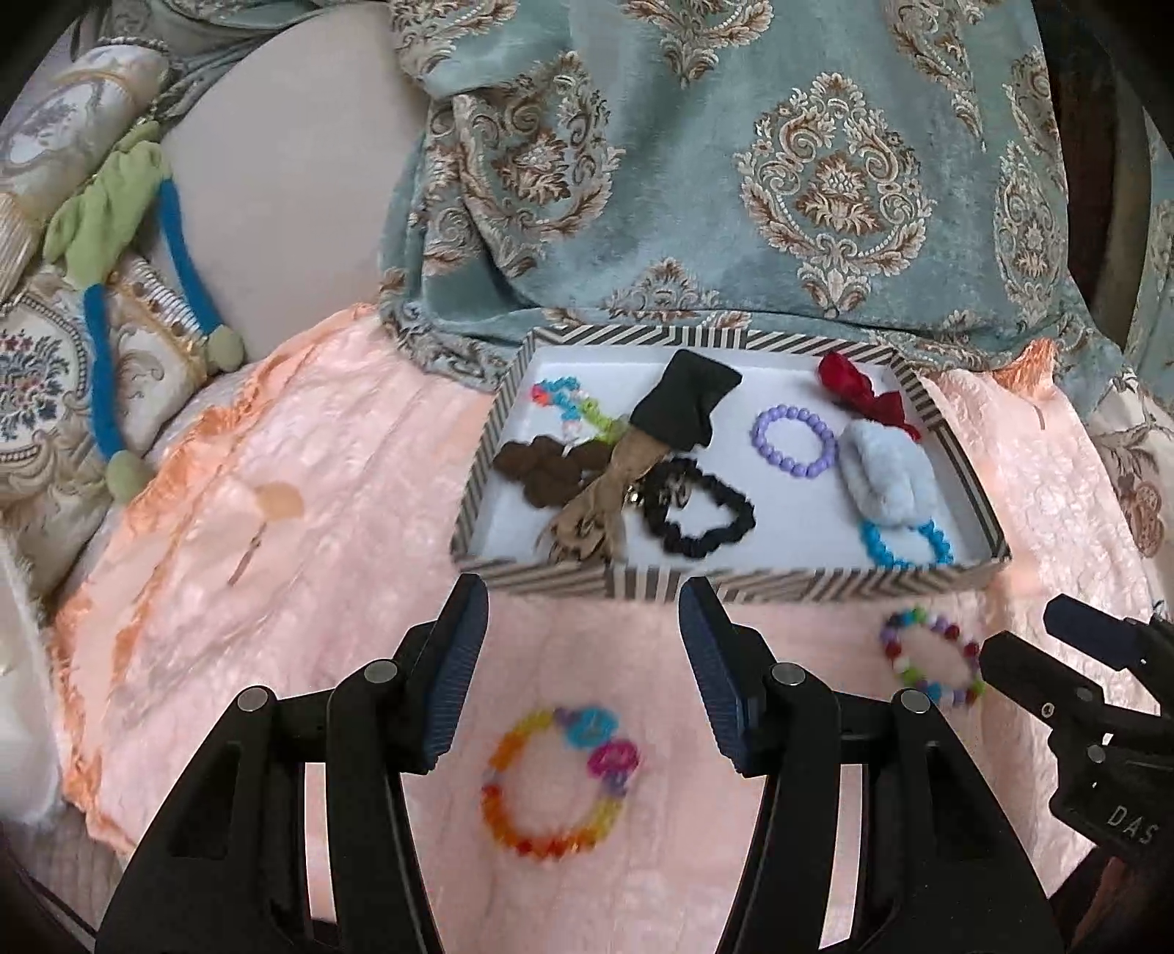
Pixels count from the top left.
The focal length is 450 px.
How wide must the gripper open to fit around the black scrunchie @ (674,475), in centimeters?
I'd say 6.2 cm.
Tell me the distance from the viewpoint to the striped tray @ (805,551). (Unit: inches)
I'd estimate 9.5 in.
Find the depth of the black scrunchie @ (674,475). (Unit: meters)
Roughly 0.267 m from the viewpoint.
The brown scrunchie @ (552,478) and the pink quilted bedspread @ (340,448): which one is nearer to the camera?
Closer: the brown scrunchie
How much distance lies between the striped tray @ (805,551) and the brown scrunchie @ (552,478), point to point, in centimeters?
That's roughly 15.7 cm.
